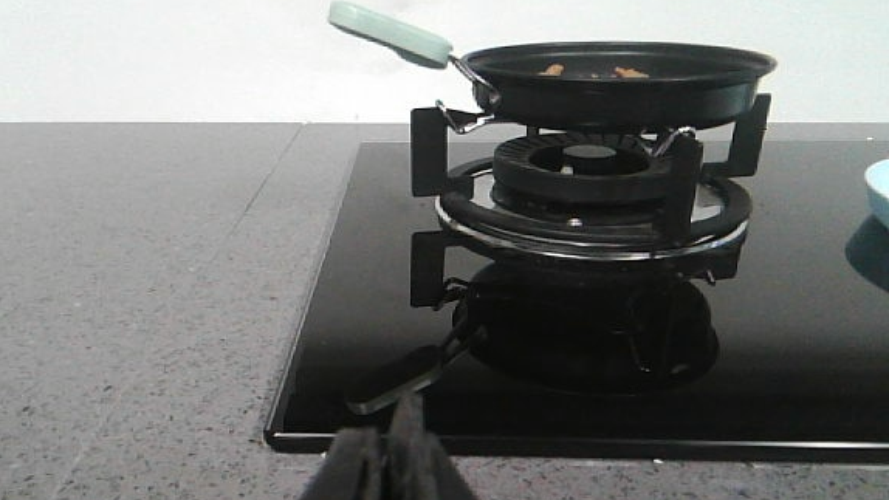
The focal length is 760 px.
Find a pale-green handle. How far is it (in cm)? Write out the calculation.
Pixel: (415, 44)
Opposite edges: (330, 10), (448, 57)
Size in the image = sqrt((448 - 330)^2 + (57 - 10)^2) = 127 px
True size ≈ 6.1 cm
Depth = focal length * true size / size in the image = 760 * 6.1 / 127 = 36.5 cm
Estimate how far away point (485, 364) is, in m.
0.294
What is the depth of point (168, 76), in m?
0.697
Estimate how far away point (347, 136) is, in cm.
66.0
